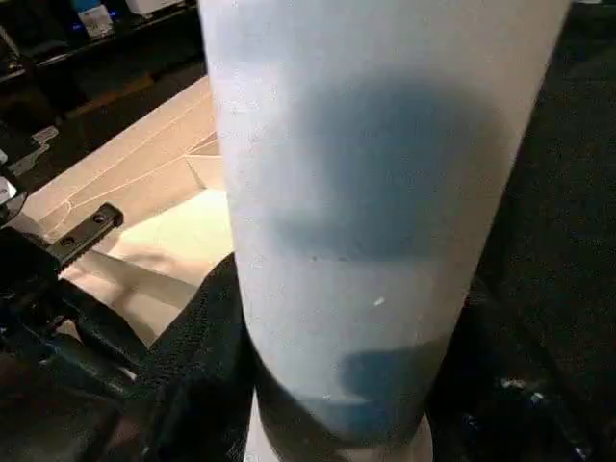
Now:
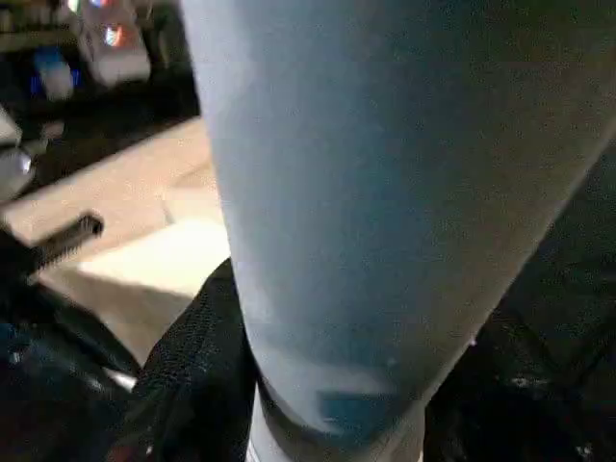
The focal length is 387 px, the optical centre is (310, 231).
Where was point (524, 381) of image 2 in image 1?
on the gripper
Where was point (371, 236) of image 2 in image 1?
out of view
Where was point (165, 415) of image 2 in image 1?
on the gripper
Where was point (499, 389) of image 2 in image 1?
on the gripper
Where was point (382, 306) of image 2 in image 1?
out of view
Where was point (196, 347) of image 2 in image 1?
on the gripper
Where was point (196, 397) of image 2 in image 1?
on the gripper
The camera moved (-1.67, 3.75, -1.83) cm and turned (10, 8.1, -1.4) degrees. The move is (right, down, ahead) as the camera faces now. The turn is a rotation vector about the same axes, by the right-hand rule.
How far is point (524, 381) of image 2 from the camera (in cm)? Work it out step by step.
Match in image 1: it moves with the camera, so can't triangulate
Depth by eye ≈ 6.3 cm
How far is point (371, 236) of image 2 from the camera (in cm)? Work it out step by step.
Match in image 1: out of view, so can't triangulate
Depth by eye ≈ 4.9 cm
